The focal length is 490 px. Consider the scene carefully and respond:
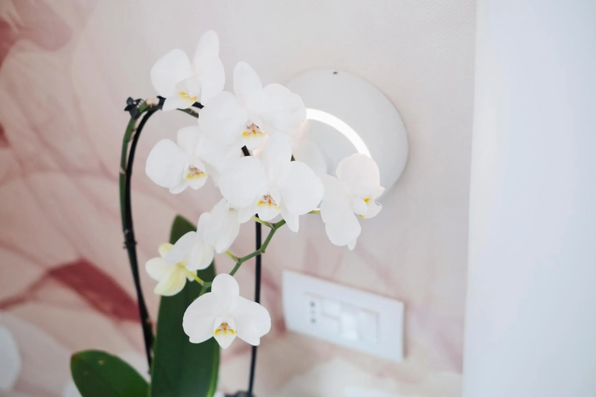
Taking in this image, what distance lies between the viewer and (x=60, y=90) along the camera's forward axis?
91 centimetres

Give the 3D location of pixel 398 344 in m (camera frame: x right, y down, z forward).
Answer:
(0.16, 0.23, 0.78)

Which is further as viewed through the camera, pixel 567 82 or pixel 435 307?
pixel 435 307

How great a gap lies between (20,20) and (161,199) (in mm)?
390

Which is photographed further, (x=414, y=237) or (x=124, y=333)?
(x=124, y=333)

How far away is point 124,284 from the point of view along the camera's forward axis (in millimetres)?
1086

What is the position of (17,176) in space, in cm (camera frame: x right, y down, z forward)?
(-60, -5, 104)

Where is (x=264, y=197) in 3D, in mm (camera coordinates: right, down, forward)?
(-31, -1, 449)

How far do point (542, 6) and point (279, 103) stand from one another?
0.72ft

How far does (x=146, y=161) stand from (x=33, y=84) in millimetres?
280

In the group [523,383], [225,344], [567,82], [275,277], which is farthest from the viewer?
[275,277]

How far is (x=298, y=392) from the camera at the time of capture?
956mm

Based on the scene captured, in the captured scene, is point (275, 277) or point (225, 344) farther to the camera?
point (275, 277)

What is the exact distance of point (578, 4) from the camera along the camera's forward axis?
315 millimetres

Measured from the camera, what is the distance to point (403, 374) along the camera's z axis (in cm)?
82

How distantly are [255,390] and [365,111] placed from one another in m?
0.68

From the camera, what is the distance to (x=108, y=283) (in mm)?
1104

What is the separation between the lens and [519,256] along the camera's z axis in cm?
38

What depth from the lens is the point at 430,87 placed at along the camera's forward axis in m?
0.60

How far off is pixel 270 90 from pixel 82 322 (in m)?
0.97

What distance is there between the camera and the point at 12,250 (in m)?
1.15

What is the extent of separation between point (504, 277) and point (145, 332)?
1.82 ft

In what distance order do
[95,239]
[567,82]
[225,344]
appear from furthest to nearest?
[95,239] → [225,344] → [567,82]
